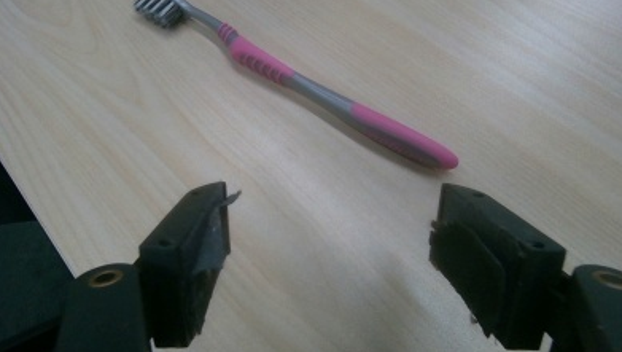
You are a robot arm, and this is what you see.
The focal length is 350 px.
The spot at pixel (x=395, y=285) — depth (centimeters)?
I'd estimate 13.0 cm.
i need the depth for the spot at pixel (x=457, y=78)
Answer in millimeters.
175 mm from the camera.
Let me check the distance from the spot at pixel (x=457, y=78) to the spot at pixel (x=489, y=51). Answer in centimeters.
Estimated: 2.7 cm.
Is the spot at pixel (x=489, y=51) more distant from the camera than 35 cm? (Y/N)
N
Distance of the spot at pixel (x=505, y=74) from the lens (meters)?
0.177 m.
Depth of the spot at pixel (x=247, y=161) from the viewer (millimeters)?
153 mm.
